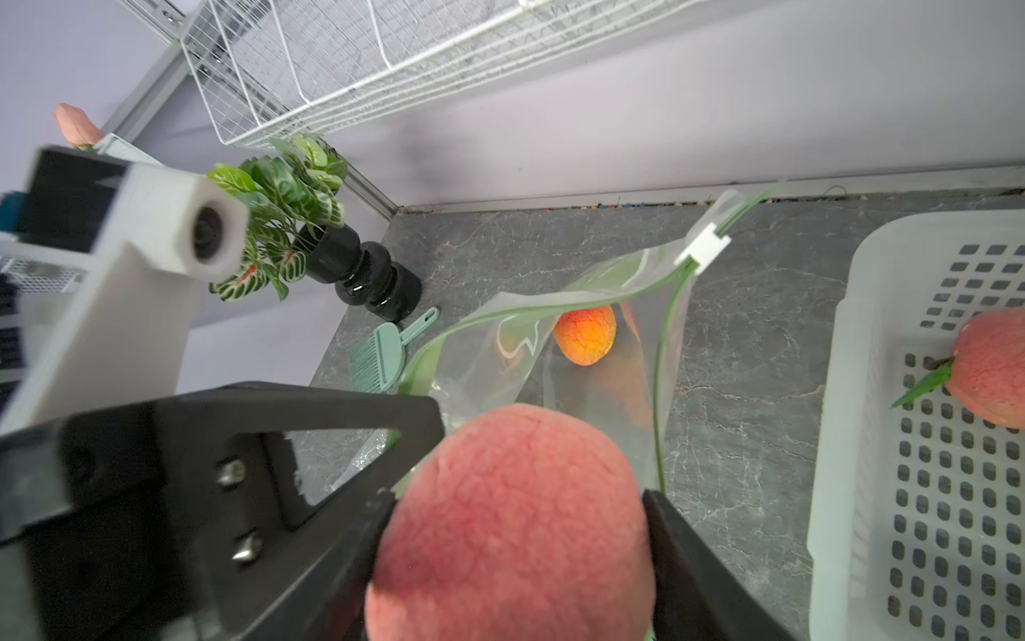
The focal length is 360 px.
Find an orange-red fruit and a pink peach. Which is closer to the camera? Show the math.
Orange-red fruit: at (585, 335), depth ≈ 33.8 cm
Pink peach: at (511, 554), depth ≈ 6.9 cm
Comparison: 6.9 < 33.8
Closer: pink peach
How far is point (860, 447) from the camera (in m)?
0.203
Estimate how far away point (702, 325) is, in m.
0.363
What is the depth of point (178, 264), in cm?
10.2
